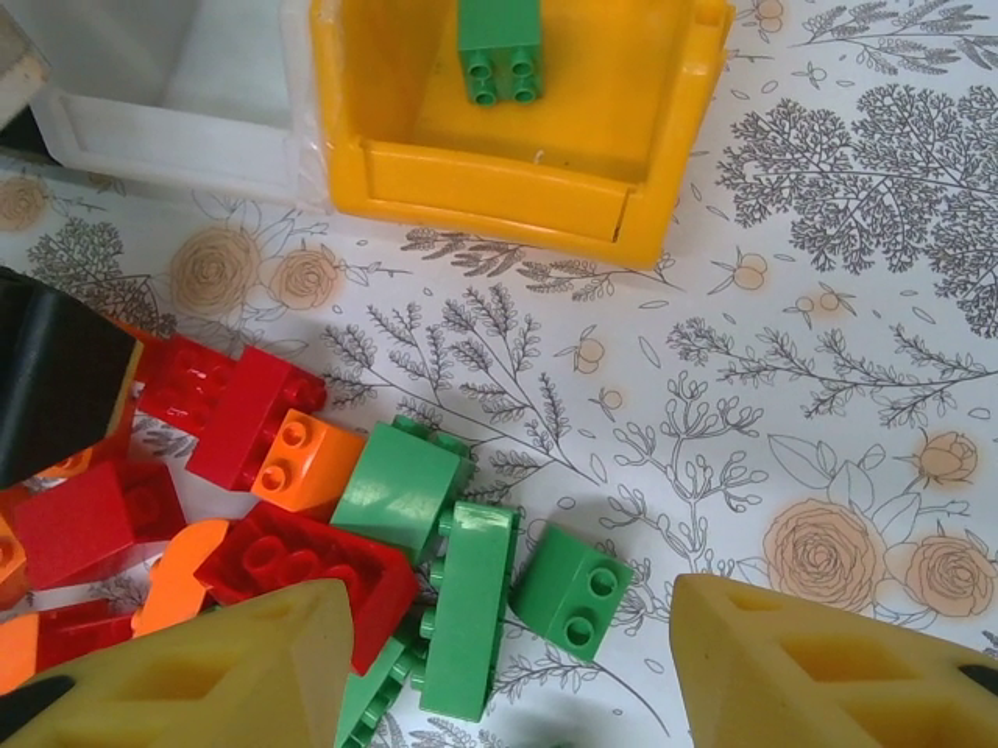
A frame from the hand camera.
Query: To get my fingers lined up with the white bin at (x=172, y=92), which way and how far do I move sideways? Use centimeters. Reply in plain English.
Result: For the white bin at (x=172, y=92): 15.2 cm left.
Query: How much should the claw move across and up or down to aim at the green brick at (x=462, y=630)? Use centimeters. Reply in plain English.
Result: The offset is 1.3 cm left and 7.8 cm down.
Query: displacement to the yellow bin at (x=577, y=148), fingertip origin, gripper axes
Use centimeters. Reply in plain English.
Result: Travel 3.1 cm right, 5.0 cm up and 19.4 cm forward.
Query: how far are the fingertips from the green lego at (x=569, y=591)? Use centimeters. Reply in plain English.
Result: 10.1 cm.
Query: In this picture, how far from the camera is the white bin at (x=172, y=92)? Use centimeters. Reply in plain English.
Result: The depth is 27.8 cm.
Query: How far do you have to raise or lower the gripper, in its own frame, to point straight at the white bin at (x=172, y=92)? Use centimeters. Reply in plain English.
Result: The up/down offset of the white bin at (x=172, y=92) from the tool axis, in gripper coordinates, is 7.2 cm up.
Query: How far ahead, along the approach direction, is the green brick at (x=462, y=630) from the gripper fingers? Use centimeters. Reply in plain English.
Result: The green brick at (x=462, y=630) is 6.6 cm ahead.
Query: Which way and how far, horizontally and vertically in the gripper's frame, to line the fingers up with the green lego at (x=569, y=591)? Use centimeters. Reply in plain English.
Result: The sideways and vertical offset from the gripper's axis to the green lego at (x=569, y=591) is 2.0 cm right and 6.8 cm down.
